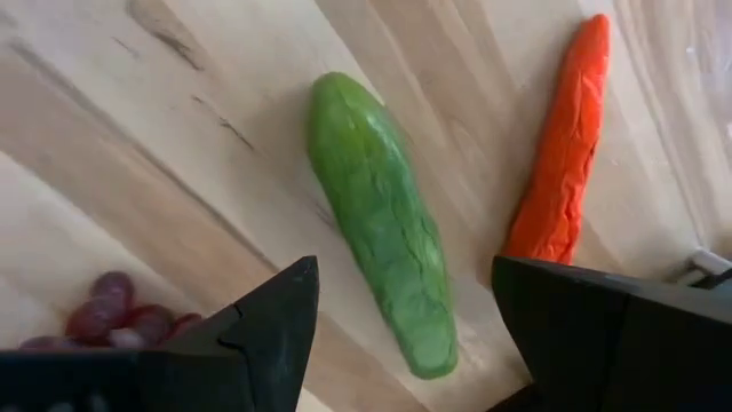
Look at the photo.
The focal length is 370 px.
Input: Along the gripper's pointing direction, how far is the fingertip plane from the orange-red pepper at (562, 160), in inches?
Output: 2.5 inches ahead.
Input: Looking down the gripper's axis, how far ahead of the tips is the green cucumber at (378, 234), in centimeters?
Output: About 3.8 centimeters.
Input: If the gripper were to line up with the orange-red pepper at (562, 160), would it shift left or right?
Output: For the orange-red pepper at (562, 160), it's right.
